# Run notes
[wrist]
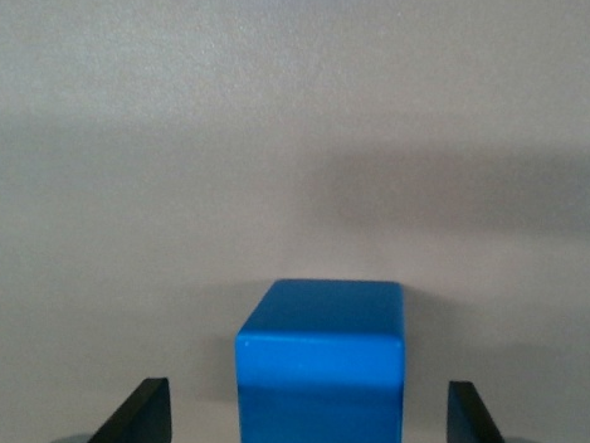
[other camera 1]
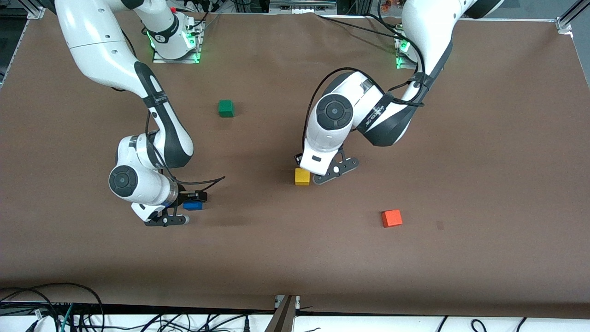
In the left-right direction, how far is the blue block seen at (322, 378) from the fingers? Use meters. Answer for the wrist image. 0.004 right
